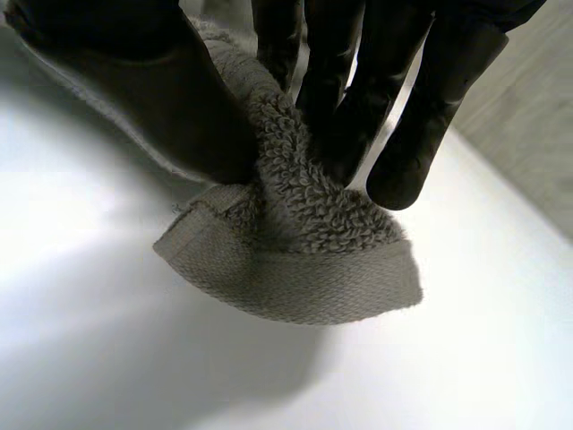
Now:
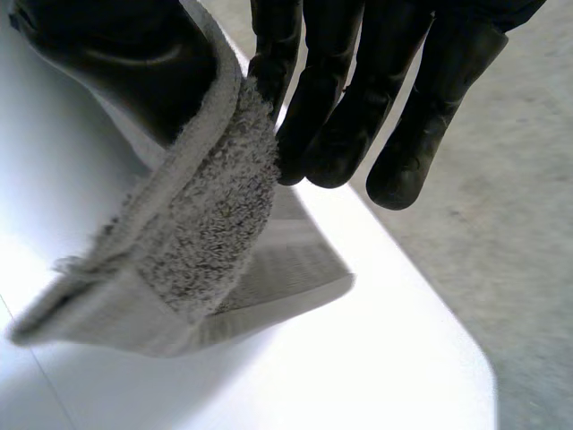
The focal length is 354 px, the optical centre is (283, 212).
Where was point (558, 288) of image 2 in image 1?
out of view
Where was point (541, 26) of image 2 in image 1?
out of view
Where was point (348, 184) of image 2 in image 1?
[559, 233]
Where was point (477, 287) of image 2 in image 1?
out of view
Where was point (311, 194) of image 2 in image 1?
[539, 246]
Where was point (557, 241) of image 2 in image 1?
out of view
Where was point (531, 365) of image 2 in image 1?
out of view
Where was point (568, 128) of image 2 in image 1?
out of view
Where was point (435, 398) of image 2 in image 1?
out of view
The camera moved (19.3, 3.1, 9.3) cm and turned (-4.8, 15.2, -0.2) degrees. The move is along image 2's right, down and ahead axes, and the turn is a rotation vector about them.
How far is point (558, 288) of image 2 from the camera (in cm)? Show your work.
Same point in image 1: out of view, so can't triangulate
Depth by eye ~ 51.7 cm
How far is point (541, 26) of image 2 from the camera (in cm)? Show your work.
Same point in image 1: out of view, so can't triangulate
Depth by eye ~ 47.0 cm
